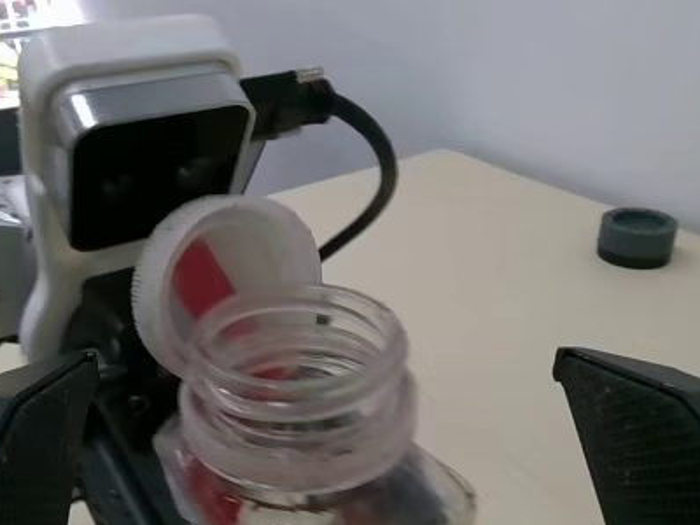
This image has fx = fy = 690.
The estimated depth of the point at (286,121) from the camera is 7.6 in.
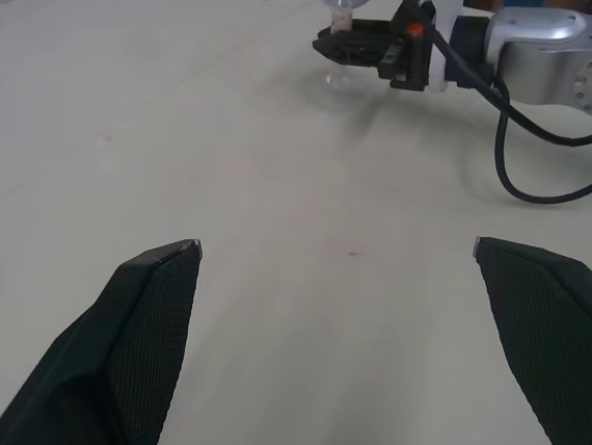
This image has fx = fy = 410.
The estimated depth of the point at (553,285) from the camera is 2.8 in.
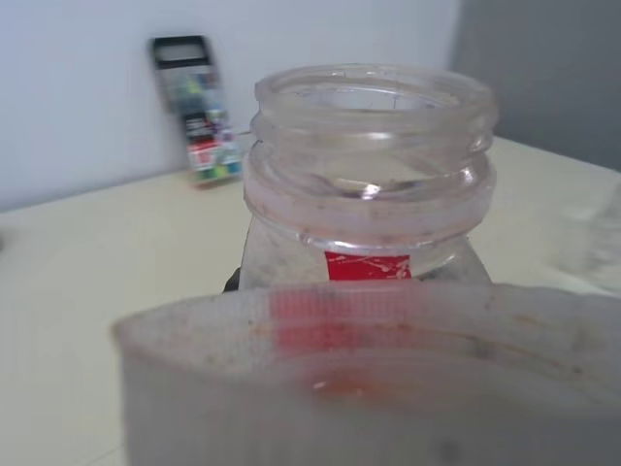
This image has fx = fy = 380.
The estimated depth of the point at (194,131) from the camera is 19.0 in.
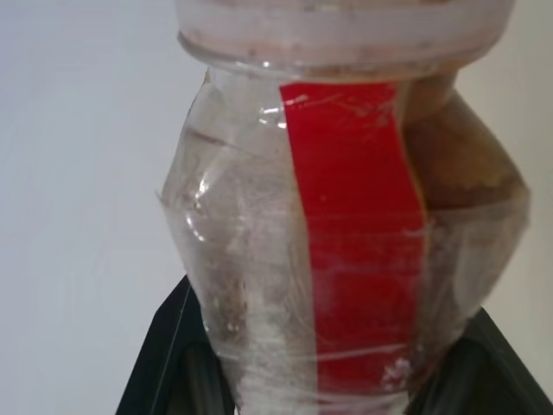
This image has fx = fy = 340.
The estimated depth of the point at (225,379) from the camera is 2.8 in.
